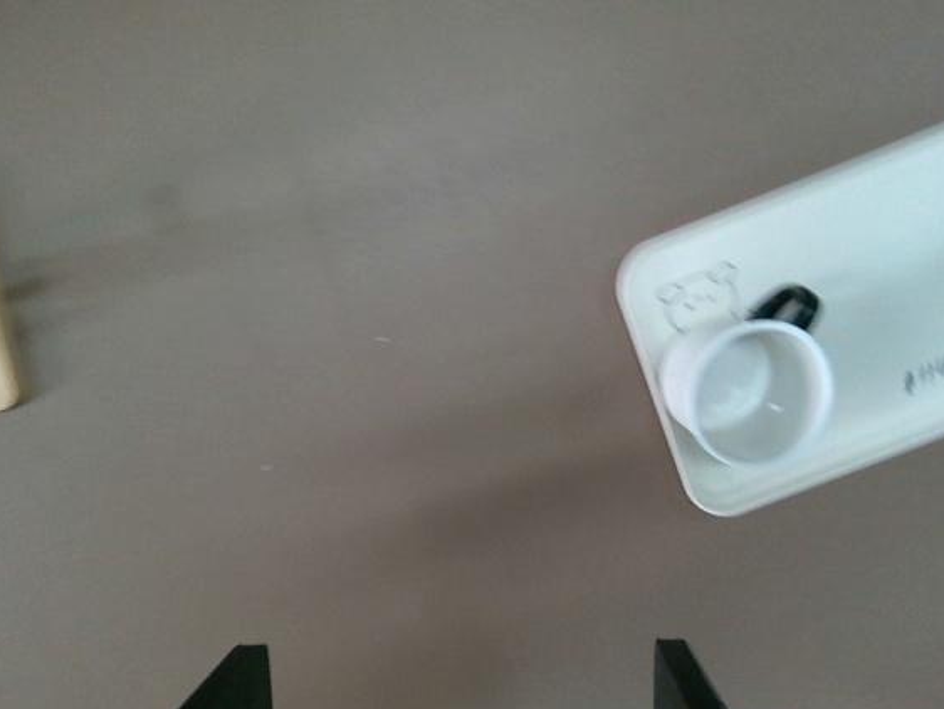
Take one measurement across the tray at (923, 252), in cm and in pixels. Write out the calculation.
Physical size ≈ 22.8 cm
Edge pixels: (799, 181), (904, 451)
Size in the image = √((904 − 799)² + (451 − 181)²) = 290 px
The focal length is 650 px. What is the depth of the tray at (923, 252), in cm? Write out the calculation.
Distance = focal length × physical size ÷ size in the image = 650 × 22.8 ÷ 290 = 51.1 cm
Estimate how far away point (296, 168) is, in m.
0.448
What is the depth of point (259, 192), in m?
0.450
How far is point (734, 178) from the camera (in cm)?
46.6
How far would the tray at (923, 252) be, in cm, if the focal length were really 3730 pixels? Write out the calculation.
Distance = focal length × physical size ÷ size in the image = 3730 × 22.8 ÷ 290 = 293.3 cm
